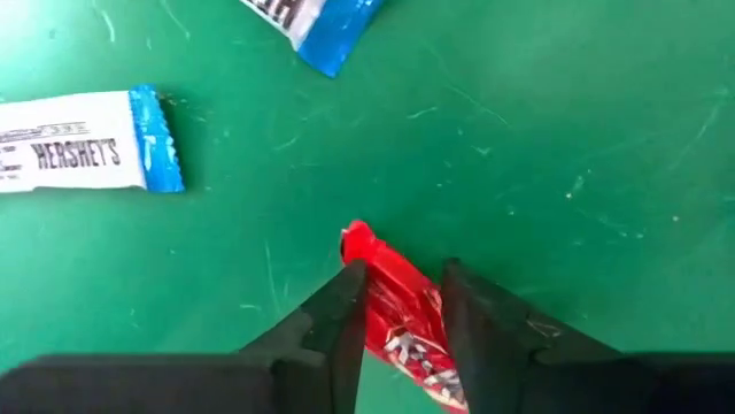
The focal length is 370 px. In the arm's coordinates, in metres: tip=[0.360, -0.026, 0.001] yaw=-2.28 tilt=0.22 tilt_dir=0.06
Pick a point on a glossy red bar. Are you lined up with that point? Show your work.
Glossy red bar: pixel (403, 322)
Spot straight below the gripper: (405, 275)
Offset right in the picture ≈ 0.000 m
Offset up in the picture ≈ -0.013 m
Picture right, in the arm's axes = (cos(yaw), sin(yaw)) = (cos(-2.28), sin(-2.28)) = (-0.651, -0.759)
Picture up, in the arm's axes = (-sin(yaw), cos(yaw)) = (0.759, -0.651)
Move = offset right × picture right + offset up × picture up = 0.000 × (-0.651, -0.759) + (-0.013) × (0.759, -0.651) = (-0.010, 0.008) m
New position = tip + move = (0.360, -0.026) + (-0.010, 0.008) = (0.350, -0.018) m
Length of the move = √((-0.010)² + 0.008²) = 0.013 m
Lined up (within 0.02 m)? 0.013 < 0.02, so yes
